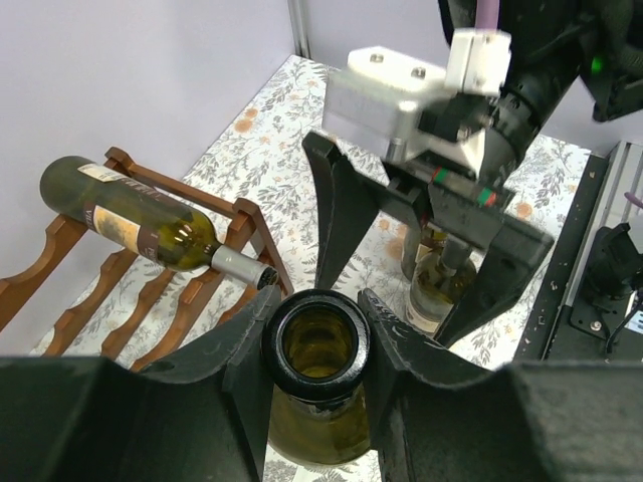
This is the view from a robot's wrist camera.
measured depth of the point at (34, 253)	600 mm
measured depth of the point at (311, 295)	114 mm
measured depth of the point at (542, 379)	33 mm
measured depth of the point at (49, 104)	530 mm
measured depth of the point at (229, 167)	826 mm
